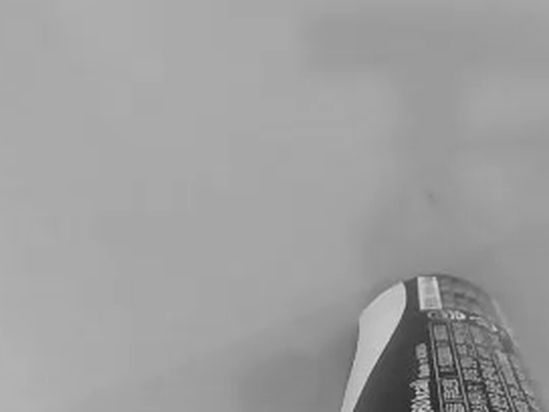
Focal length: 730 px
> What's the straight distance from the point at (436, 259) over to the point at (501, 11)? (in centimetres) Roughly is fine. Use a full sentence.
In the real scene, the point at (436, 259) and the point at (501, 11) are separated by 8 cm, point to point.
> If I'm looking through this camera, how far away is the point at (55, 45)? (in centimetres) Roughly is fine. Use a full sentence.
Measured from the camera, the point at (55, 45) is 23 cm away.
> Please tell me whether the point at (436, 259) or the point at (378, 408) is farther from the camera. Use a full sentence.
Of the point at (436, 259) and the point at (378, 408), the camera is farther from the point at (436, 259).
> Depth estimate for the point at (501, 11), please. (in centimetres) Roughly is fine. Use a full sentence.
The camera is separated from the point at (501, 11) by 21 cm.
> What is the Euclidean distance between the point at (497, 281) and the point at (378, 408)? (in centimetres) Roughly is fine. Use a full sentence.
Between the point at (497, 281) and the point at (378, 408), the distance is 11 cm.
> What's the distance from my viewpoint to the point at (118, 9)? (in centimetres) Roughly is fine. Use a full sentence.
The point at (118, 9) lies at roughly 23 cm from the camera.
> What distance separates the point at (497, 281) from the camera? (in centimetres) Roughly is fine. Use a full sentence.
The point at (497, 281) lies at roughly 22 cm from the camera.
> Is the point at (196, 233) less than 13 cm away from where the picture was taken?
No
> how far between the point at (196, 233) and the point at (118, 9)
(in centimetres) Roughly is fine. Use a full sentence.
In the real scene, the point at (196, 233) and the point at (118, 9) are separated by 8 cm, point to point.
